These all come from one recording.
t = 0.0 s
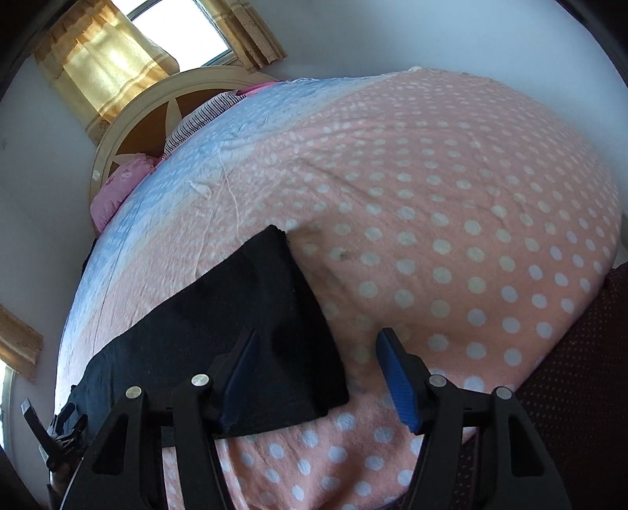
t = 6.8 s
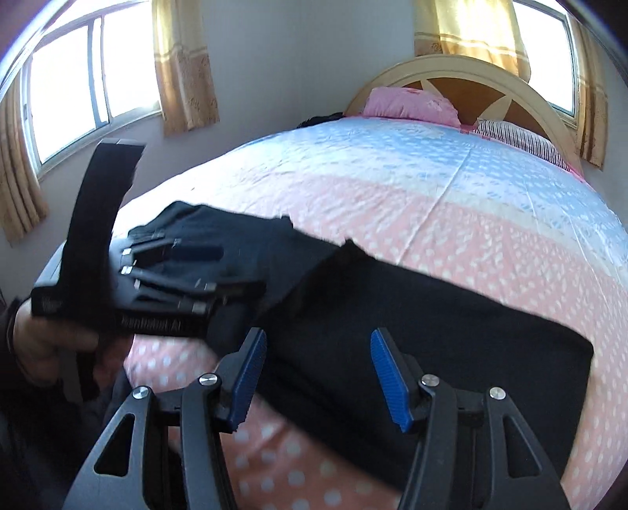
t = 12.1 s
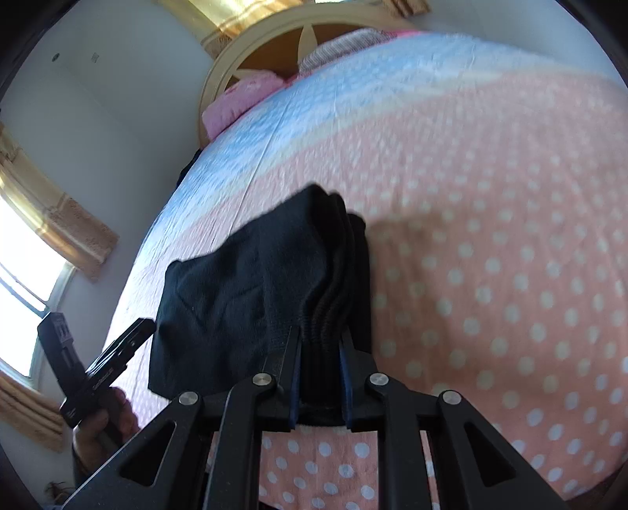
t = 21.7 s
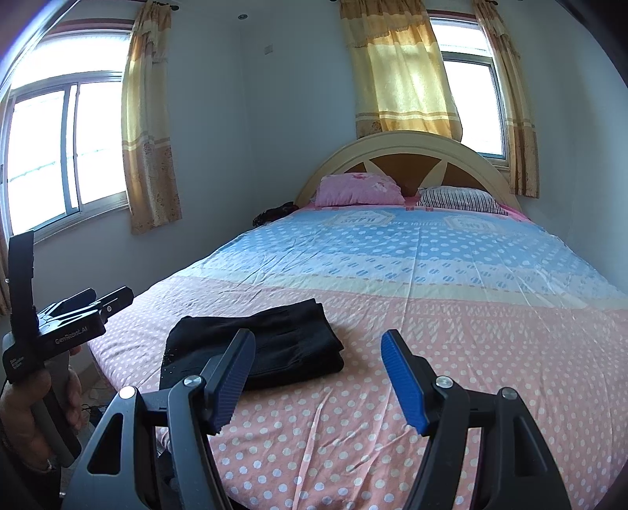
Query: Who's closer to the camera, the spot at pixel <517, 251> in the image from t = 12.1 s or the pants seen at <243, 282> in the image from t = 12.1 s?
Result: That's the spot at pixel <517, 251> in the image from t = 12.1 s.
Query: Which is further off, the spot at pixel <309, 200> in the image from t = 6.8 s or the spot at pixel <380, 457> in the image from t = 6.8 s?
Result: I think the spot at pixel <309, 200> in the image from t = 6.8 s.
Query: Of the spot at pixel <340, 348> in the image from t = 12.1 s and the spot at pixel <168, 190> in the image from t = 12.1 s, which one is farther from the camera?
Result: The spot at pixel <168, 190> in the image from t = 12.1 s is the more distant one.
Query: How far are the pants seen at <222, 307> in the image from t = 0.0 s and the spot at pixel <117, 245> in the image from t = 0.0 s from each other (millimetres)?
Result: I'd say 741 mm.
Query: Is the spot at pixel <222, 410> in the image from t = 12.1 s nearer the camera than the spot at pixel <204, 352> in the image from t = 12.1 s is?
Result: Yes
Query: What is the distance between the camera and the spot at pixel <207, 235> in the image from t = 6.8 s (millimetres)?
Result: Its depth is about 291 mm.
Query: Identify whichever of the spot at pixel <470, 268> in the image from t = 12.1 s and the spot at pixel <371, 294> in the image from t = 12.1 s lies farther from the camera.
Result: That would be the spot at pixel <371, 294> in the image from t = 12.1 s.
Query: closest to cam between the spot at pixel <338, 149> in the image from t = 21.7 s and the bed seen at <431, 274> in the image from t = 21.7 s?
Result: Going with the bed seen at <431, 274> in the image from t = 21.7 s.
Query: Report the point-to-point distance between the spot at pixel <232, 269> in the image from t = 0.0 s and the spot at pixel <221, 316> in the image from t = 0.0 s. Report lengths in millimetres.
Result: 37 mm
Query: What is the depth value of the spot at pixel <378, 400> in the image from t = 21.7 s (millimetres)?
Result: 272 mm.
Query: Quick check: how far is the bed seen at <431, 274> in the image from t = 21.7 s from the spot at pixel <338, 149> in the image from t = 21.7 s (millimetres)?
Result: Somewhere around 1608 mm.
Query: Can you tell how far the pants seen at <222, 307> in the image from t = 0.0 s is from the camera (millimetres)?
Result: The pants seen at <222, 307> in the image from t = 0.0 s sits about 164 mm away.
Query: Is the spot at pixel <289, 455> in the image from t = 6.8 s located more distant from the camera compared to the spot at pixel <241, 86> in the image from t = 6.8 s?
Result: No
